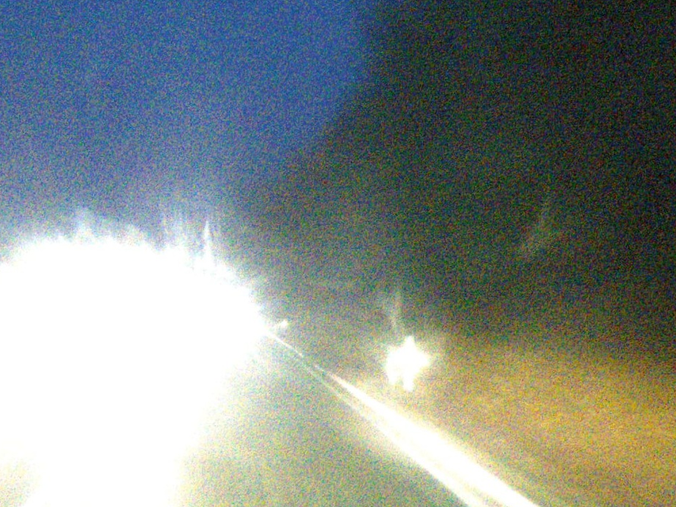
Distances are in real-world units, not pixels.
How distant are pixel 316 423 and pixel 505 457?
501 cm

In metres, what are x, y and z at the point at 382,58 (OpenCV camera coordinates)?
(1.05, -4.49, 28.83)

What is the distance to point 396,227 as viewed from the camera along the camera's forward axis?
159ft

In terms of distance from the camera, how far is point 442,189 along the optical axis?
130 ft

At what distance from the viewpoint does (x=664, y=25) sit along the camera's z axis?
687 inches

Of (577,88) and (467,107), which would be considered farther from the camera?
(467,107)

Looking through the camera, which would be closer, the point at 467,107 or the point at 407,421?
the point at 407,421

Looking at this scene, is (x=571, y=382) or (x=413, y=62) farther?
(x=413, y=62)

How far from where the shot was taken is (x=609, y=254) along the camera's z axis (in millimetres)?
23170

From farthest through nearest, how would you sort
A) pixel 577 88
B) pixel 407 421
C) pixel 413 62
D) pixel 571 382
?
pixel 413 62 > pixel 577 88 > pixel 407 421 > pixel 571 382

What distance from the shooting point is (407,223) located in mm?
46781

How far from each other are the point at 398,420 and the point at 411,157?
78.3 ft

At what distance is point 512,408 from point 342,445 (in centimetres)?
261

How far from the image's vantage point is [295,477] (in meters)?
10.9

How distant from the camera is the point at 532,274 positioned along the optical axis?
92.0 feet

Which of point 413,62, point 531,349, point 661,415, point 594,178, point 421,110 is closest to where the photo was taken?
point 661,415

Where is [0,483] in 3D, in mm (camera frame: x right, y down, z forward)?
(-2952, 1919, 10124)

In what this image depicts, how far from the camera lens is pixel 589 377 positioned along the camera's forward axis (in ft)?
44.6

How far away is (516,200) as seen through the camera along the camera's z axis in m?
30.4

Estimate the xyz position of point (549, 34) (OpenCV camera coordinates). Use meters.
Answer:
(4.24, -4.19, 24.24)

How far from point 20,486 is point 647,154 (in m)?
14.6

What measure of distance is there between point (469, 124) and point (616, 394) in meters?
18.9

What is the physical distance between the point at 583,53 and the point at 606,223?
4.07 m
